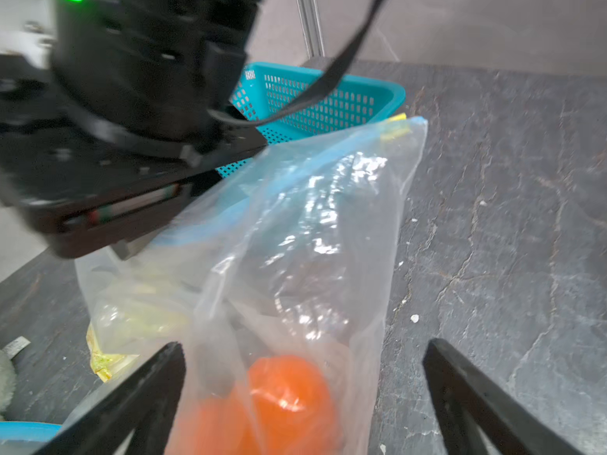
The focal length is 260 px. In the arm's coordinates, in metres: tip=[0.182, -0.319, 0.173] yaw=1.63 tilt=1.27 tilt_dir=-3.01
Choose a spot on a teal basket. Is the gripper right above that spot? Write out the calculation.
Teal basket: pixel (364, 100)
Spot straight below the gripper: (355, 430)
Error right in the picture ≈ 0.068 m
Error up in the picture ≈ 0.322 m
Picture right, in the arm's axes = (cos(yaw), sin(yaw)) = (cos(1.63), sin(1.63)) = (-0.059, 0.998)
Picture up, in the arm's axes = (-sin(yaw), cos(yaw)) = (-0.998, -0.059)
Move = error right * picture right + error up * picture up = 0.068 * (-0.059, 0.998) + 0.322 * (-0.998, -0.059) = (-0.325, 0.049) m
Target = tip + move = (0.182, -0.319) + (-0.325, 0.049) = (-0.143, -0.270) m
Distance to move = sqrt((-0.325)^2 + 0.049^2) = 0.329 m
Lined up (within 0.02 m)? 0.329 >= 0.02, so no
